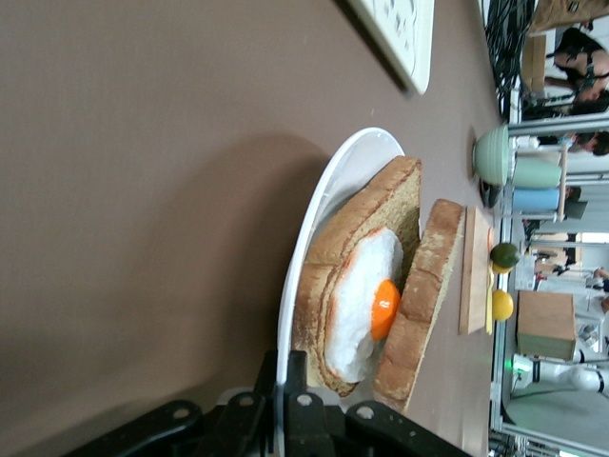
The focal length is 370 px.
<question>how far is it pixel (489, 312) to pixel (461, 300)
I need it in inches. Format: JSON</question>
<answer>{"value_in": 11.8}</answer>
<question>Camera distance of pixel (492, 191) (inches)? Format: JSON</question>
<answer>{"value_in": 34.3}</answer>
<question>Please report the distance between the lens and pixel (57, 24). I need it in inches. Format: JSON</question>
<answer>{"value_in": 4.2}</answer>
<question>Give me the range from the camera to pixel (461, 300). I need it in inches. Format: JSON</question>
<answer>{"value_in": 27.1}</answer>
<question>distance camera pixel (559, 335)
I need it in inches. Format: JSON</question>
<answer>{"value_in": 100.0}</answer>
<question>Work out which of pixel (387, 63) and pixel (489, 312) is closer to the camera. Format: JSON</question>
<answer>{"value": "pixel (387, 63)"}</answer>
